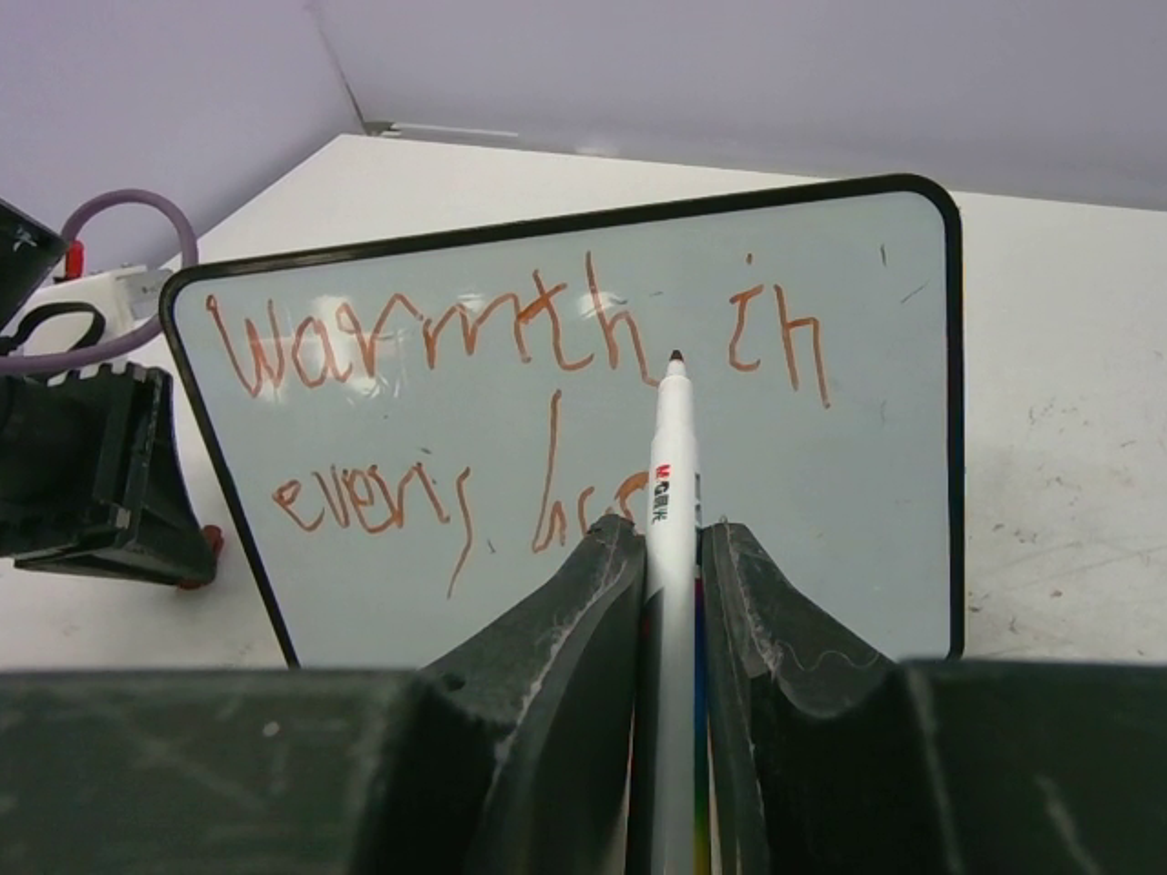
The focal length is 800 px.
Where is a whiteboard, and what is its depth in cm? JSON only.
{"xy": [422, 372], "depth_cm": 30.0}
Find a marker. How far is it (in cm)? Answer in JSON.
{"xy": [668, 784], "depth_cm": 9.7}
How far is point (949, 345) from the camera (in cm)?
28.1
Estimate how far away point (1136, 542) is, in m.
0.391
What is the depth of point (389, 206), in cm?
74.3
